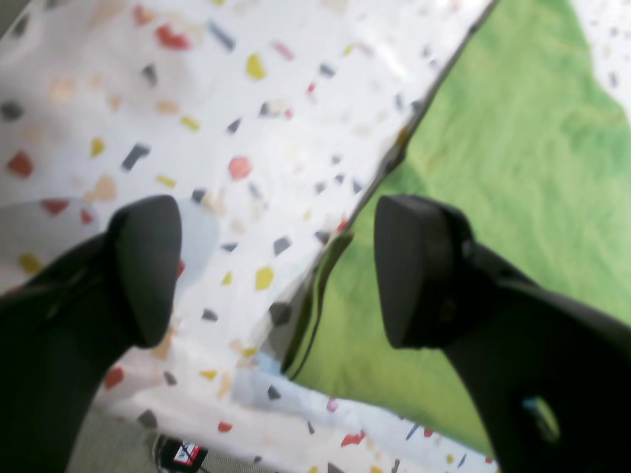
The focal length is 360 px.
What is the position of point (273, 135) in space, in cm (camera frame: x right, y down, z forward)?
(-2.3, -5.3, 18.9)

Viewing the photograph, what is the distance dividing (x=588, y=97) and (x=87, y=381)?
1.245 ft

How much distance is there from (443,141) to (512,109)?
0.067m

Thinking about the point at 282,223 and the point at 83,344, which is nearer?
the point at 83,344

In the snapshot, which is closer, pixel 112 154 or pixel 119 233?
pixel 119 233

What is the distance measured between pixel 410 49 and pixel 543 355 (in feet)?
0.676

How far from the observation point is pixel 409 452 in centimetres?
26.3

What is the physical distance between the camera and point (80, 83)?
14.1 cm

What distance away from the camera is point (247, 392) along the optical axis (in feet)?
0.644

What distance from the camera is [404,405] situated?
0.794 ft

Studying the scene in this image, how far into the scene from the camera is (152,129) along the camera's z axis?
0.159 m

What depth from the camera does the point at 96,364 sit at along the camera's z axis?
0.072 metres

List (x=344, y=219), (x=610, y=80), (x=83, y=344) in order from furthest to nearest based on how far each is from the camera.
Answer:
(x=610, y=80) → (x=344, y=219) → (x=83, y=344)

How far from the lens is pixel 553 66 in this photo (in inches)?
10.99

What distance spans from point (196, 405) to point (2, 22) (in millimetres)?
186

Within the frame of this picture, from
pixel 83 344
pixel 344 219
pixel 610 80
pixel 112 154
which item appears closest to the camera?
pixel 83 344

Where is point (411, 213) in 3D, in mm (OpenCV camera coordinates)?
(22, -5, 87)

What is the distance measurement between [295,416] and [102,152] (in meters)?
0.179

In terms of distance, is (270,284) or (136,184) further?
(270,284)

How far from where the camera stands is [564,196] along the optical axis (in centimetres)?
30.6

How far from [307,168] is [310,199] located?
0.057 feet

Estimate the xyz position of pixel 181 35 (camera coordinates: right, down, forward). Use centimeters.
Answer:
(-6.2, -9.2, 15.9)

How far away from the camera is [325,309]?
0.215 meters
